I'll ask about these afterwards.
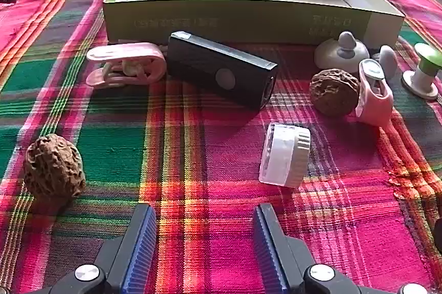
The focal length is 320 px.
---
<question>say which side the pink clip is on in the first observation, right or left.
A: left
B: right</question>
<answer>A</answer>
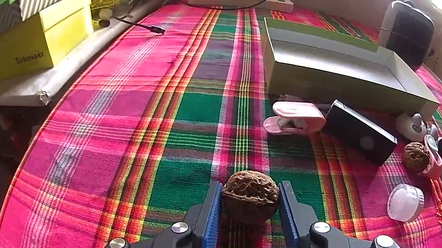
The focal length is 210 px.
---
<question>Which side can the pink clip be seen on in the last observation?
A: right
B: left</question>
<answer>A</answer>
